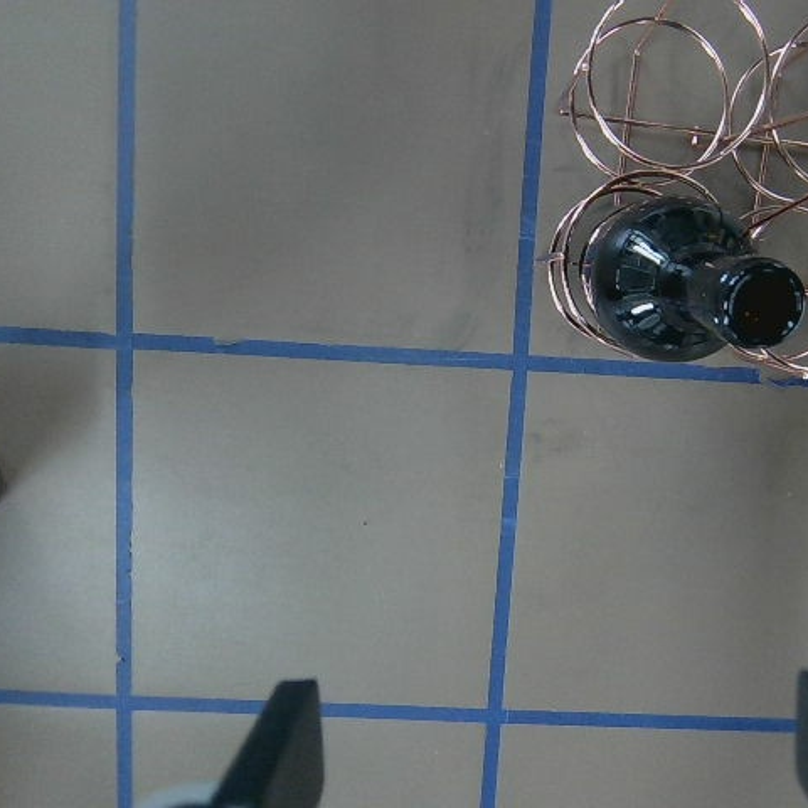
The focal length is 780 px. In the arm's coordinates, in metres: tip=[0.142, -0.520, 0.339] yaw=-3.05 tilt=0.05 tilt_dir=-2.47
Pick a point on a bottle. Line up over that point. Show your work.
Bottle: pixel (680, 285)
Spot straight below the gripper: (493, 451)
Error right in the image ≈ 0.066 m
Error up in the image ≈ 0.089 m
Image right, in the arm's axes = (cos(yaw), sin(yaw)) = (cos(-3.05), sin(-3.05)) = (-0.996, -0.091)
Image up, in the arm's axes = (-sin(yaw), cos(yaw)) = (0.091, -0.996)
Move = error right · image right + error up · image up = 0.066 · (-0.996, -0.091) + 0.089 · (0.091, -0.996) = (-0.058, -0.095) m
Target = tip + move = (0.142, -0.520) + (-0.058, -0.095) = (0.084, -0.615) m
Length of the move = √((-0.058)² + (-0.095)²) = 0.111 m
Lined up before moving (within 0.02 m)? 0.111 ≥ 0.02, so no
